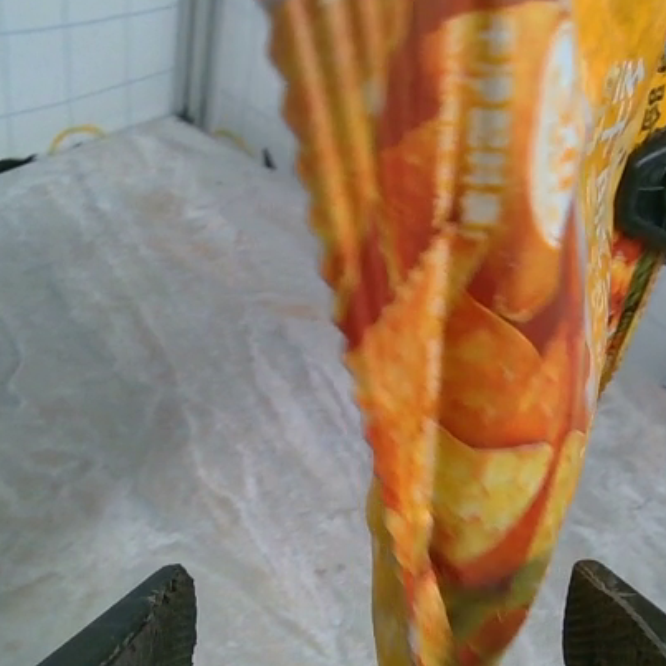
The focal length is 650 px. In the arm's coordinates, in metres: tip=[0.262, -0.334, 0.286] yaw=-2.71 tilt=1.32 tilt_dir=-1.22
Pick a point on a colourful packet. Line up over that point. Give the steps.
Colourful packet: pixel (466, 114)
Going straight down, the gripper lands at: (380, 598)
Offset right in the image ≈ -0.011 m, ignoring height (the point only appears right of the landing spot because of the viewpoint)
Offset up in the image ≈ 0.006 m
Image right, in the arm's axes = (cos(yaw), sin(yaw)) = (cos(-2.71), sin(-2.71)) = (-0.908, -0.418)
Image up, in the arm's axes = (-sin(yaw), cos(yaw)) = (0.418, -0.908)
Move = offset right × image right + offset up × image up = -0.011 × (-0.908, -0.418) + 0.006 × (0.418, -0.908) = (0.012, -0.001) m
Goal = tip + move = (0.262, -0.334) + (0.012, -0.001) = (0.274, -0.335) m
Length of the move = √(0.012² + (-0.001)²) = 0.012 m
Lined up to begin with (within 0.02 m)? 0.012 < 0.02, so yes
